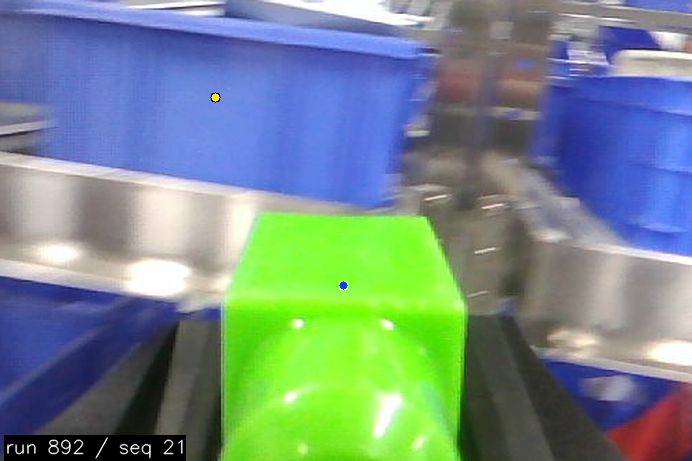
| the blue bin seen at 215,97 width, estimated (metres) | 0.147 |
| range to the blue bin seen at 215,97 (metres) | 0.610 |
